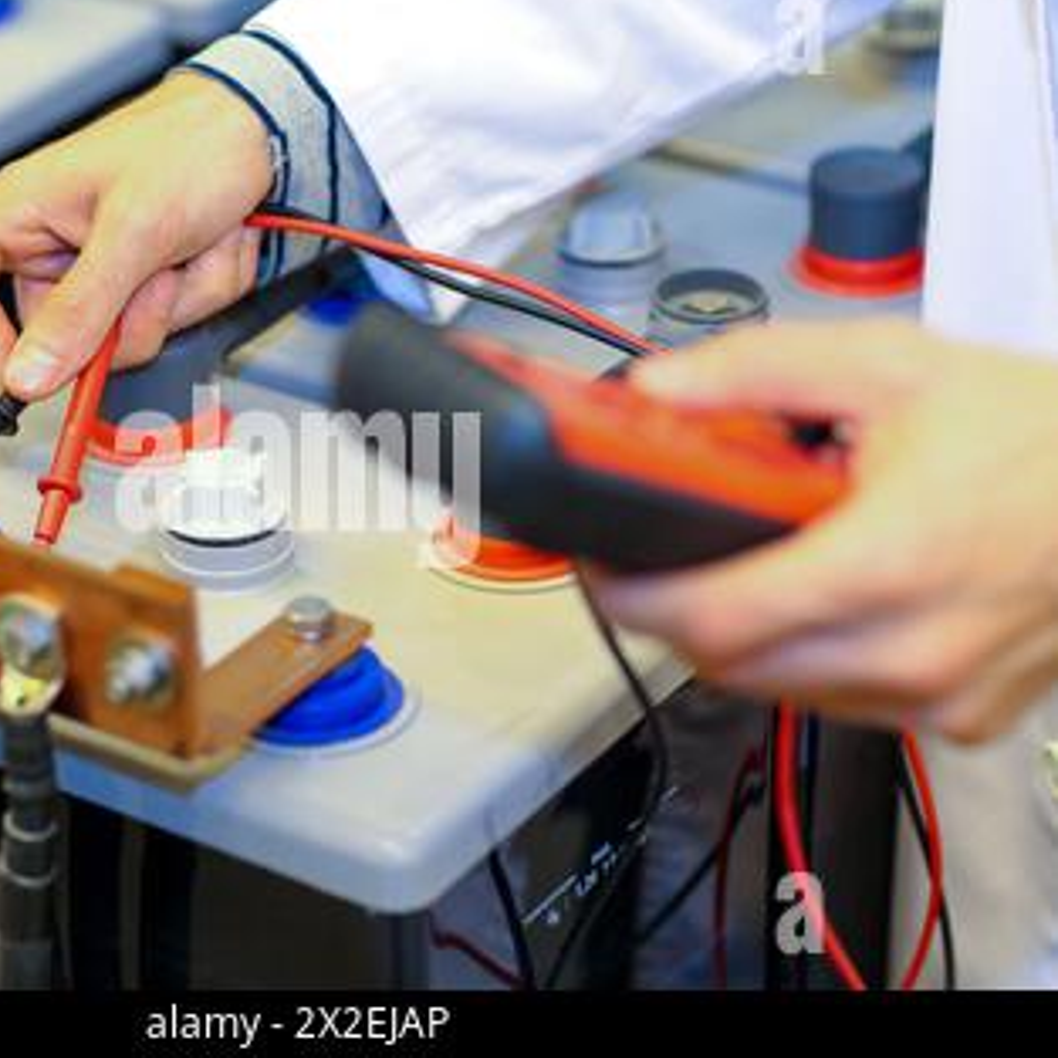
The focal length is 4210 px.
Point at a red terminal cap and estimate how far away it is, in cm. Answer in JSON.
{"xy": [160, 441], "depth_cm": 176.4}
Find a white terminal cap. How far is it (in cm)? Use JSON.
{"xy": [224, 522], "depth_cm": 167.3}
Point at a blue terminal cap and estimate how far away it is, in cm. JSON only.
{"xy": [339, 704], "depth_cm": 158.0}
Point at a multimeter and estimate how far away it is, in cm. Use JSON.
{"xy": [589, 447], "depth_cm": 135.8}
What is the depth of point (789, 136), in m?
2.104
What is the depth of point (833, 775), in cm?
184.6
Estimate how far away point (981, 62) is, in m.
1.774
